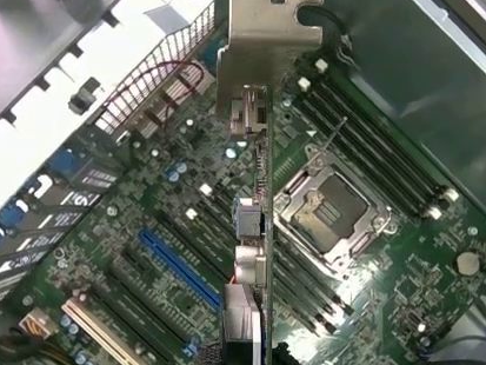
How broad is the CPU socket at pixel 330,211? Give it in meters.
Answer:
The CPU socket at pixel 330,211 measures 0.082 m across.
